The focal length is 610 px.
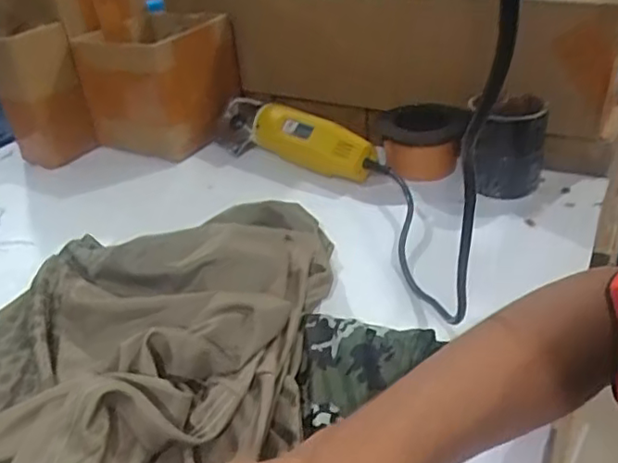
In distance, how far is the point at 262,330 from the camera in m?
0.452

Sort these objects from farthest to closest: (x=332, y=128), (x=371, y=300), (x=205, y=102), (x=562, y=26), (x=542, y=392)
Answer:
(x=205, y=102) > (x=332, y=128) > (x=562, y=26) > (x=371, y=300) > (x=542, y=392)

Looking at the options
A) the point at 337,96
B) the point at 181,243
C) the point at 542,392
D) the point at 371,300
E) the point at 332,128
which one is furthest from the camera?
the point at 337,96

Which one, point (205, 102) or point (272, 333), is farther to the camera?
point (205, 102)

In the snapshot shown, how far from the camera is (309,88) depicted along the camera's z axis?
965 mm

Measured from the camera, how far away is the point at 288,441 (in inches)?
16.06

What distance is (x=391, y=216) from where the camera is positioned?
0.659m

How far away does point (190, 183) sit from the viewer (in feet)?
2.553

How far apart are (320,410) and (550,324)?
0.533ft

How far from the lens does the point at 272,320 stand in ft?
1.487

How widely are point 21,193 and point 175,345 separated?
1.486 ft

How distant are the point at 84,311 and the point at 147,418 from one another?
0.139 metres

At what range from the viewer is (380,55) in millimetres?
846

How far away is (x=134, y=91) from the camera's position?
31.79 inches

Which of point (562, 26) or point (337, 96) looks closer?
point (562, 26)

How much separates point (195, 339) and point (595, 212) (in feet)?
1.416

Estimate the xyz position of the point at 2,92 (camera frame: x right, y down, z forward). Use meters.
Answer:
(-0.404, -0.184, 0.800)

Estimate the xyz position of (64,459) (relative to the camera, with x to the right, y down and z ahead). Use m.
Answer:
(-0.147, 0.137, 0.364)

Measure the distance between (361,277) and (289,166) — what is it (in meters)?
0.237

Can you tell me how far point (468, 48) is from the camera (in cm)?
81.3

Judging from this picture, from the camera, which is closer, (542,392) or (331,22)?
(542,392)

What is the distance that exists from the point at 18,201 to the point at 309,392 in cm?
51.1

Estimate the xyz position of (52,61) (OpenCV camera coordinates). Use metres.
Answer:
(-0.322, -0.213, 0.760)
